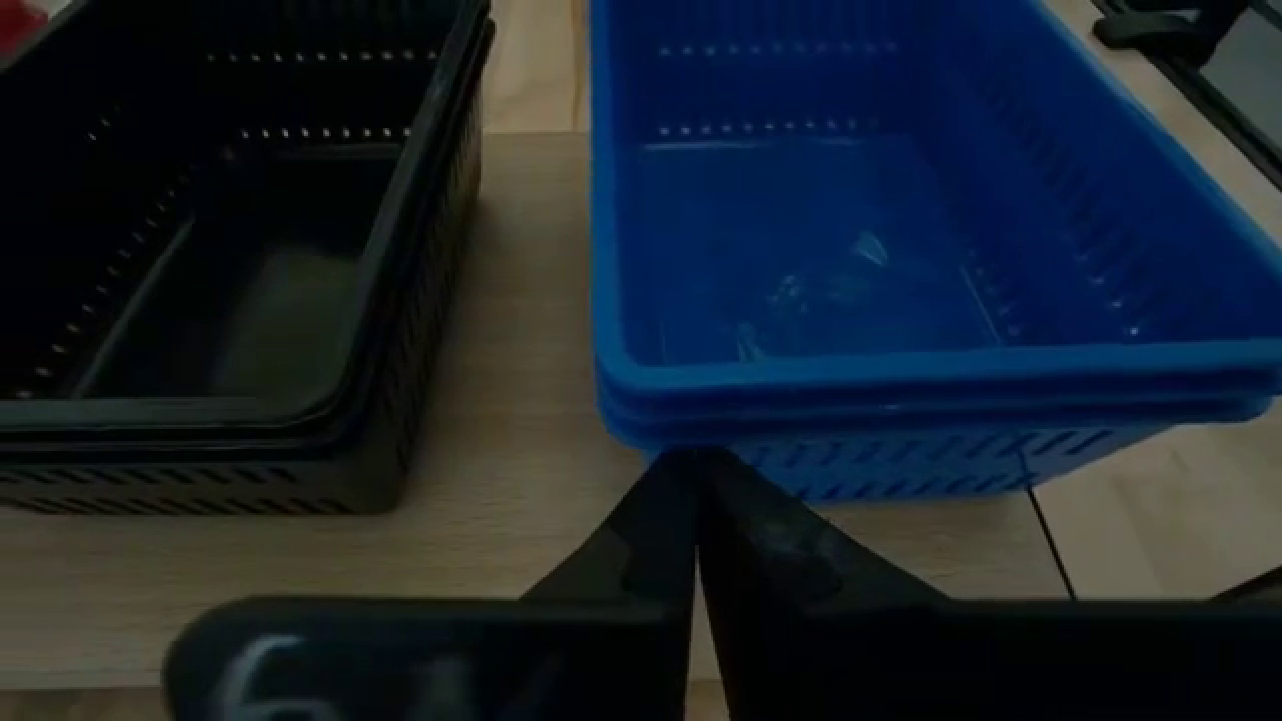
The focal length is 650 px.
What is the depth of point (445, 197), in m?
0.17
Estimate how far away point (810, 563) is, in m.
0.07
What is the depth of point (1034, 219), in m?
0.17
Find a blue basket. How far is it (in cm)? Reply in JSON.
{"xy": [910, 229], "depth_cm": 21.5}
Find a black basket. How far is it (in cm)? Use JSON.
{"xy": [243, 137], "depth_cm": 23.1}
